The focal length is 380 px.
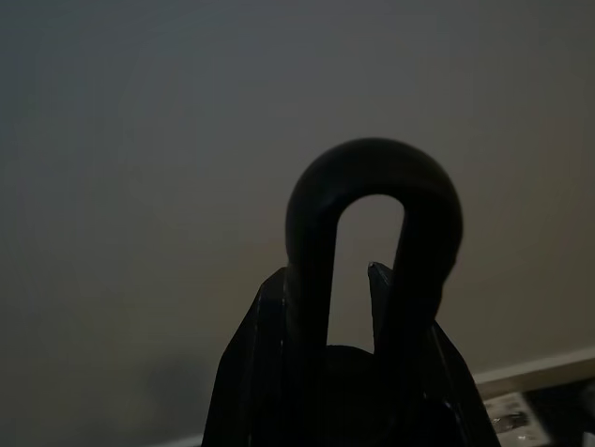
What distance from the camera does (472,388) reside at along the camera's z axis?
0.074 meters

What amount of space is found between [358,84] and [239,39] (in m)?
0.113

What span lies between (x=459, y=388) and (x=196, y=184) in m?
0.357

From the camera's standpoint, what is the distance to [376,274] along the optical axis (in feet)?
0.364

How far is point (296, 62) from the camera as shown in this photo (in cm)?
33.5

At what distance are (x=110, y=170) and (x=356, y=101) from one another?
0.809ft

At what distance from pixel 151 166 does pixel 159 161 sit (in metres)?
0.010

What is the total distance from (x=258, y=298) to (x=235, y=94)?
0.957ft

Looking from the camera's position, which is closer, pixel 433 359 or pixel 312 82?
pixel 433 359

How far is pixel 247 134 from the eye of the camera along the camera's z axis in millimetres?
367

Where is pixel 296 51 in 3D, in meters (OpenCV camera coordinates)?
(-0.001, -0.149, 0.330)

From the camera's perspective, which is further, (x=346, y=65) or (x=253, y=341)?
(x=346, y=65)

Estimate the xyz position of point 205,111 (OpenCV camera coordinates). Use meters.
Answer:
(-0.084, -0.102, 0.348)

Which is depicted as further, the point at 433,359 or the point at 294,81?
the point at 294,81

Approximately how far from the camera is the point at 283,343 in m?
0.073

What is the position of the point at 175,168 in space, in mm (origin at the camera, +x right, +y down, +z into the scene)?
(-120, -54, 377)

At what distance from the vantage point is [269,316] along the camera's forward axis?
0.252ft

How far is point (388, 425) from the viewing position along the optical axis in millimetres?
71

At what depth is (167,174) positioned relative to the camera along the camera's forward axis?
0.380 meters

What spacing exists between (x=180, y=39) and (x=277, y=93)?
0.299ft

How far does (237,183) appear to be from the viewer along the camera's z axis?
0.396 meters
